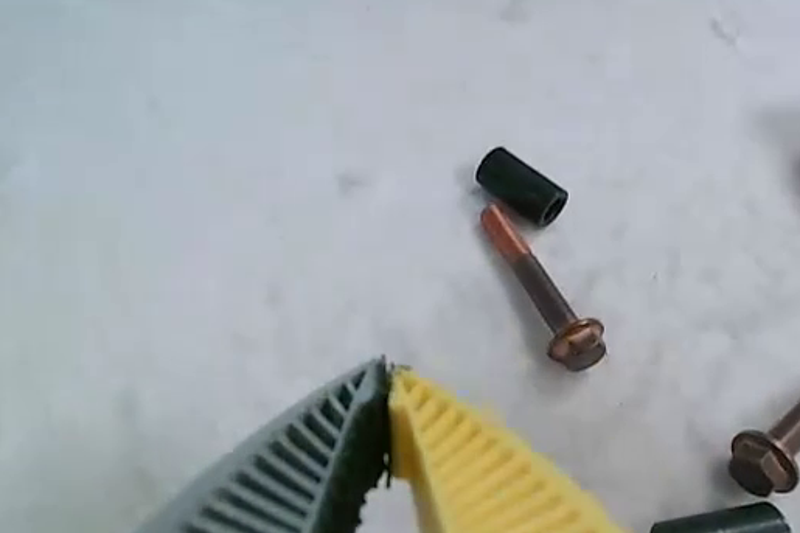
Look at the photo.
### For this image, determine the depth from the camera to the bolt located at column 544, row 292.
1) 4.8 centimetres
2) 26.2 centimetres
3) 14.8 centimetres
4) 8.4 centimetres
2

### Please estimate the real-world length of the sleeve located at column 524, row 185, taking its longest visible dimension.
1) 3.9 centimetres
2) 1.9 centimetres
1

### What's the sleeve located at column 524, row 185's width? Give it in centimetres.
1.9 centimetres

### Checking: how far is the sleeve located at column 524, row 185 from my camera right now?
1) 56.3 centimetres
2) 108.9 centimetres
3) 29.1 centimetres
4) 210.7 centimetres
3

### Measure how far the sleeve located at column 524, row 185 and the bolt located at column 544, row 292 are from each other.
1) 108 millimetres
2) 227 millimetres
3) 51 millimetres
3

